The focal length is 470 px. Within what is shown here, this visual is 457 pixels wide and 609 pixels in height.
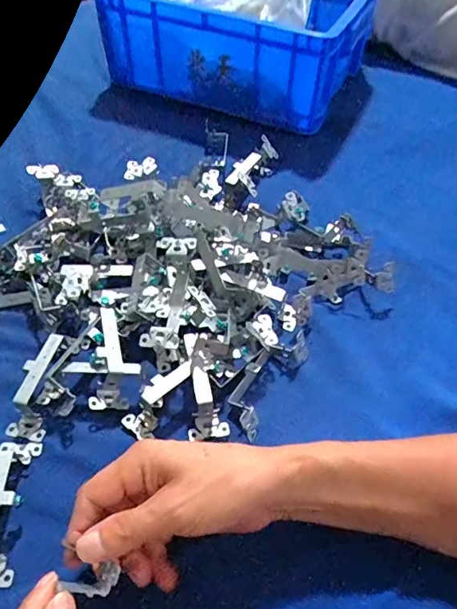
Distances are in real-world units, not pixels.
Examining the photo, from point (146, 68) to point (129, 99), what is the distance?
0.047 m

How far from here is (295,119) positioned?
2.120 feet

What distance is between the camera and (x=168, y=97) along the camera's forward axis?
2.296 ft

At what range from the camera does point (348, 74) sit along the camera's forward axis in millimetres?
696

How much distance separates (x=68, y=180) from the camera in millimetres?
538

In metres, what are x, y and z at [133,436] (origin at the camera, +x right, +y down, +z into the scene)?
(-0.078, 0.109, 0.372)

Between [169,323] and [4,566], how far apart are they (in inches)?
8.87

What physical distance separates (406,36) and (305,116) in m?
0.275

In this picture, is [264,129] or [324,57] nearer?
[324,57]

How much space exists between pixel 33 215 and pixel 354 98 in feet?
1.558

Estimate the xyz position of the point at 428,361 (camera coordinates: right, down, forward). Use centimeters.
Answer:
(19.1, 5.5, 44.2)

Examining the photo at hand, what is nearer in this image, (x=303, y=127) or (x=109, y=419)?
(x=109, y=419)

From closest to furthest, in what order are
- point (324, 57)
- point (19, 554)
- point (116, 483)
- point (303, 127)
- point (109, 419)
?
point (116, 483) < point (19, 554) < point (109, 419) < point (324, 57) < point (303, 127)

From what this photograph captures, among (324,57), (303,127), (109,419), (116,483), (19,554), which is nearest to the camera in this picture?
(116,483)

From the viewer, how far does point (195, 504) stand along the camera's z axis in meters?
0.270

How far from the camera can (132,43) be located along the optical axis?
66.7 centimetres

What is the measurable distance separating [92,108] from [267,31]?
0.257 m

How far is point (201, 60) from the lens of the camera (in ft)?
2.123

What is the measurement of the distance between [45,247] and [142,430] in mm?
212

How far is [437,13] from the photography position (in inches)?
28.28

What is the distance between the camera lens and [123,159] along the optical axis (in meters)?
0.616

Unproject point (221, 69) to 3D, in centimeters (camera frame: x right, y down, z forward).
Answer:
(-0.9, -30.3, 64.2)

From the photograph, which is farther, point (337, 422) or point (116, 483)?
point (337, 422)
